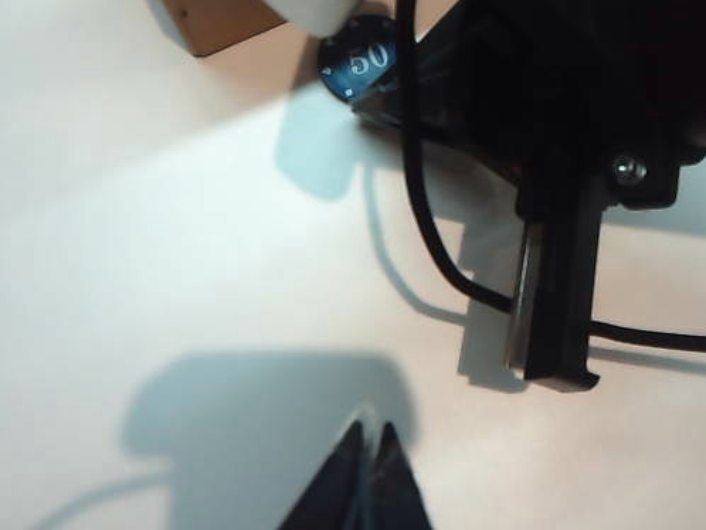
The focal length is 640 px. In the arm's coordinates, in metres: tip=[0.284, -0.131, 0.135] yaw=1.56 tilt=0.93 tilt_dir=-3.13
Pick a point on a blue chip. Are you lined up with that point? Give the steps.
Blue chip: at (355, 55)
Where the gripper would land if it went straight down: (407, 467)
Offset right in the picture ≈ -0.025 m
Offset up in the picture ≈ 0.140 m
Picture right, in the arm's axes = (cos(yaw), sin(yaw)) = (cos(1.56), sin(1.56)) = (0.011, 1.000)
Picture up, in the arm's axes = (-sin(yaw), cos(yaw)) = (-1.000, 0.011)
Move = offset right × picture right + offset up × picture up = -0.025 × (0.011, 1.000) + 0.140 × (-1.000, 0.011) = (-0.140, -0.023) m
Goal = tip + move = (0.284, -0.131) + (-0.140, -0.023) = (0.144, -0.154) m
Length of the move = √((-0.140)² + (-0.023)²) = 0.142 m
Lined up (within 0.02 m)? 0.142 ≥ 0.02, so no
